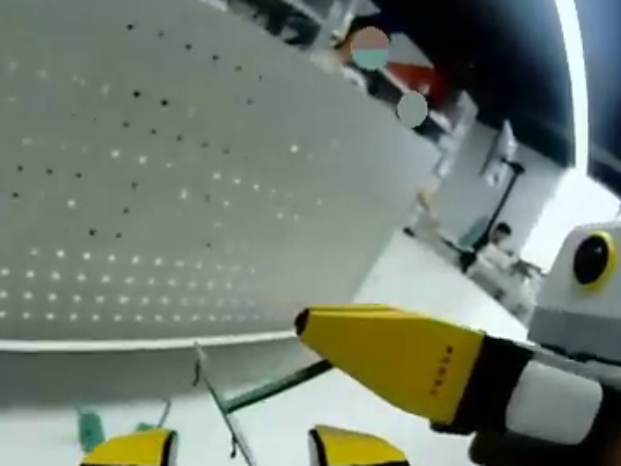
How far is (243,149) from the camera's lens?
13.66 inches

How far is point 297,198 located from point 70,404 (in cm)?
33.3

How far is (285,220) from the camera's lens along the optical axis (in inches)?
17.24

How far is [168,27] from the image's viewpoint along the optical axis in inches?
9.43

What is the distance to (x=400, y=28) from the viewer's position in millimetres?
3753

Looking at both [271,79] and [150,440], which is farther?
[271,79]

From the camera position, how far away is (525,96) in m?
3.936

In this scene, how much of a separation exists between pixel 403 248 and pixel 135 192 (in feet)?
5.077

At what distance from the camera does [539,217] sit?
4699 mm

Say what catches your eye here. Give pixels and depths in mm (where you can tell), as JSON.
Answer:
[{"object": "hook", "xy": [231, 423]}, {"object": "pegboard", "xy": [112, 178], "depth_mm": 277}]

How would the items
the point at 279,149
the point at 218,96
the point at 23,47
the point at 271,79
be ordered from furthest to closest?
the point at 279,149, the point at 271,79, the point at 218,96, the point at 23,47

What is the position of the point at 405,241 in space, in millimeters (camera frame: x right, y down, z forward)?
(499, 41, 1897)

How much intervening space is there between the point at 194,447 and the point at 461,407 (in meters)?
0.322

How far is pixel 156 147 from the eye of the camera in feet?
0.947

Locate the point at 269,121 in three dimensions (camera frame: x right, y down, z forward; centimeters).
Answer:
(-3.7, -10.9, 34.9)

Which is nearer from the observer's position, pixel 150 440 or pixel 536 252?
pixel 150 440

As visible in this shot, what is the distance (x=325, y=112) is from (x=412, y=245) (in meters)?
1.628

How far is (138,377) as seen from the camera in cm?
35.5
